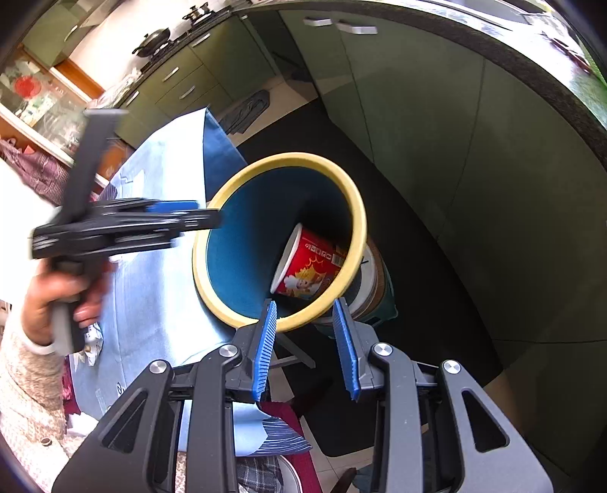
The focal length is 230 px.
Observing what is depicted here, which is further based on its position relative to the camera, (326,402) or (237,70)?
(237,70)

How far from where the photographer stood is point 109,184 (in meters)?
0.416

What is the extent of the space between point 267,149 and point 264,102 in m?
0.580

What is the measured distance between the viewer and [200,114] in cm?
42.2

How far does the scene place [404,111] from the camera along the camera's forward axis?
421 mm

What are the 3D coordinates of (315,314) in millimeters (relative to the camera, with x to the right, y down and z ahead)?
(14, 62, 217)

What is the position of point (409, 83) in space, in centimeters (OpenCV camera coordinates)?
(20.6, -32.0, 32.8)

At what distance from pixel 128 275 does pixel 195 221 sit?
227mm

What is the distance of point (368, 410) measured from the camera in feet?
2.189

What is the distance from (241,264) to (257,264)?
0.124ft

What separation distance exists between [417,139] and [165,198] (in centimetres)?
53.0

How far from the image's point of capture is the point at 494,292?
43.0 centimetres

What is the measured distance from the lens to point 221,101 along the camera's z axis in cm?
149.8

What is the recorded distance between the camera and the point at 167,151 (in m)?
0.356

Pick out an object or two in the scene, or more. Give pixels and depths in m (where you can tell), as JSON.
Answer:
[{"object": "dark mat", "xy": [417, 247], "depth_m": 0.770}, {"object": "round stand", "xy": [376, 273], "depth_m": 0.462}, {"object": "light blue cloth", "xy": [152, 284], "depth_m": 0.260}, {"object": "crumpled wrapper", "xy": [93, 341]}]

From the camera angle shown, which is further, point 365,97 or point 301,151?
point 301,151

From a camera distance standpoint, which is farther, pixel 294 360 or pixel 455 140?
pixel 294 360

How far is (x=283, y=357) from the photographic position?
866 millimetres
